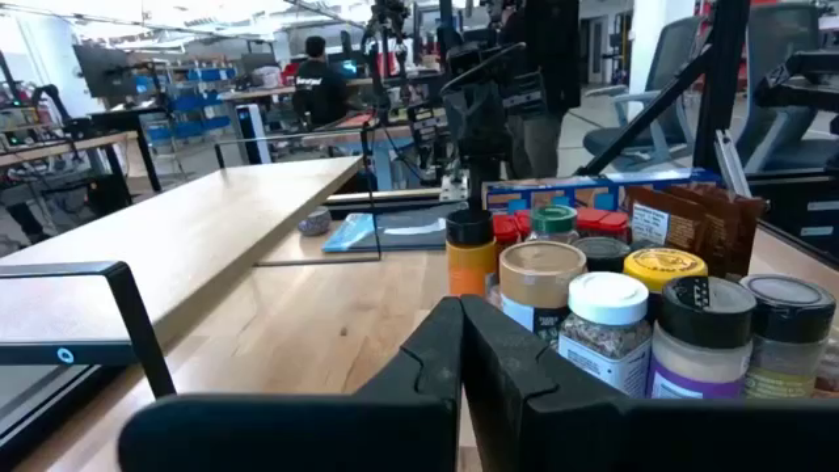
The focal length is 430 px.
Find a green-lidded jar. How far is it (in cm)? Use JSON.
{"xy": [552, 218], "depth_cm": 37.7}
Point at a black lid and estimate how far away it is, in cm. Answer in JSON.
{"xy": [796, 306], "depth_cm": 22.6}
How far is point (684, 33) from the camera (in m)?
2.017
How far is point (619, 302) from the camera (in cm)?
24.1
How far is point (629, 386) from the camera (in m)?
0.247
